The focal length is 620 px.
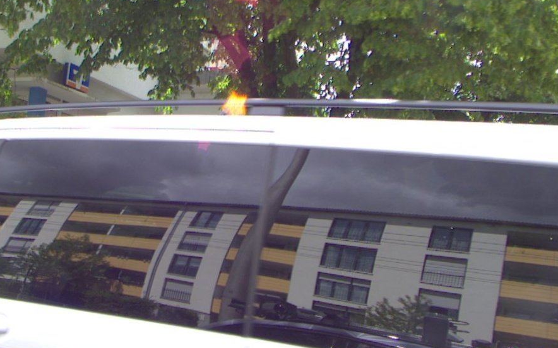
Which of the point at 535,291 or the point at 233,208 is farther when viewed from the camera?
the point at 233,208

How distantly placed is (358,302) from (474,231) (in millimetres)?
317

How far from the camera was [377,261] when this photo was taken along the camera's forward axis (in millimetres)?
1595

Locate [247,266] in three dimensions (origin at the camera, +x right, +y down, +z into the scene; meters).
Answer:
(-0.09, 0.24, 1.69)

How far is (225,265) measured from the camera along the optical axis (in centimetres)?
176

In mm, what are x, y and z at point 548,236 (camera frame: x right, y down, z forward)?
(587, 140, 1499)

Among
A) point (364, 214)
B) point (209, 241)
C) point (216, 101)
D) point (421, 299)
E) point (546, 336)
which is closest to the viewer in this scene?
point (546, 336)

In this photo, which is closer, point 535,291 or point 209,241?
point 535,291

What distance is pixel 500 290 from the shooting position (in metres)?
1.52

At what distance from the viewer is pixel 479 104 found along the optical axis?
1.76 m

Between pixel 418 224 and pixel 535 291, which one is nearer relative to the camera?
pixel 535 291

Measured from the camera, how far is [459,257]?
1.54 metres

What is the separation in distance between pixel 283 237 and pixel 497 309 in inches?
21.2

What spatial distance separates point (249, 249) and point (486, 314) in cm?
60

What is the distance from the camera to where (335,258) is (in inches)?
63.8

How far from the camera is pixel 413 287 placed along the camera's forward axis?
1535 mm

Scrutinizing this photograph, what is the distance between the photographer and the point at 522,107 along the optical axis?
168cm

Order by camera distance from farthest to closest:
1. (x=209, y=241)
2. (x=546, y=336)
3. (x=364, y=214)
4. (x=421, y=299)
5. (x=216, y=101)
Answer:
(x=216, y=101), (x=209, y=241), (x=364, y=214), (x=421, y=299), (x=546, y=336)

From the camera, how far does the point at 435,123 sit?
1.66 m

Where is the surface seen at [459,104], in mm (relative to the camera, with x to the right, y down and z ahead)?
(442, -160, 1700)

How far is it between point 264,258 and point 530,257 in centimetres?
64

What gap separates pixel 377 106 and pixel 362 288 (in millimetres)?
525

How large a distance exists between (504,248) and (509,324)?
166 mm
